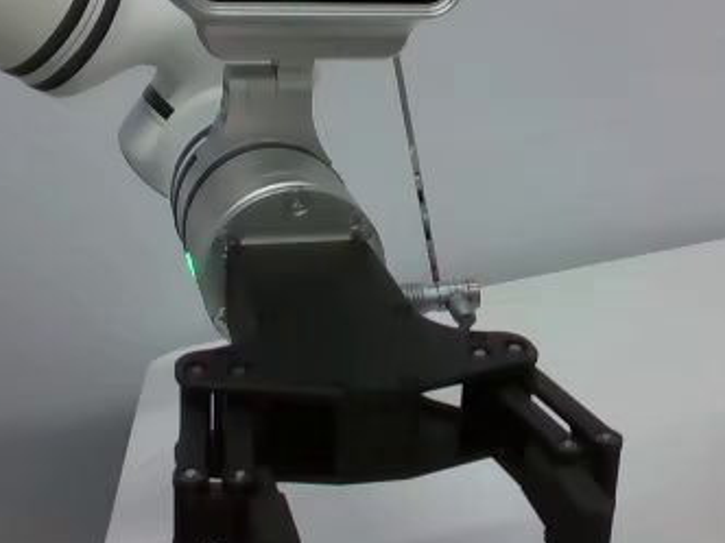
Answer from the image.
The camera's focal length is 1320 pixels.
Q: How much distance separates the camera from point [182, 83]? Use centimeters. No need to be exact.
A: 57 cm.
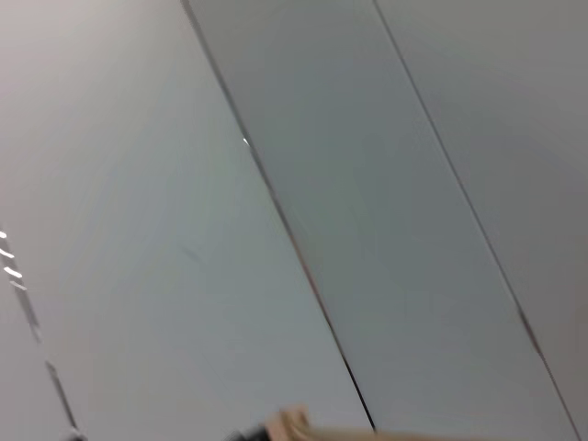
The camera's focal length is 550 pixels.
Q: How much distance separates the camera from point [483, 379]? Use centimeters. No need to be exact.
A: 78 cm.
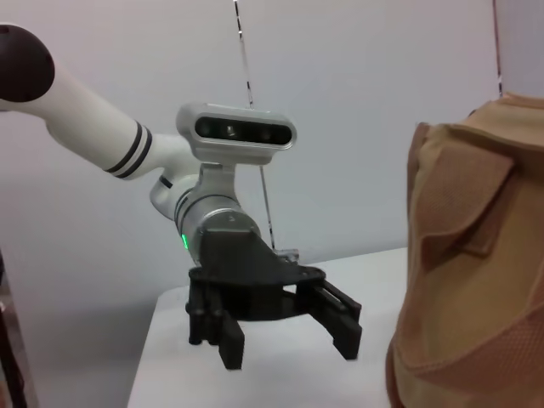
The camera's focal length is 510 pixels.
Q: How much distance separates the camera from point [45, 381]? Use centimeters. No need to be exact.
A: 86 cm.
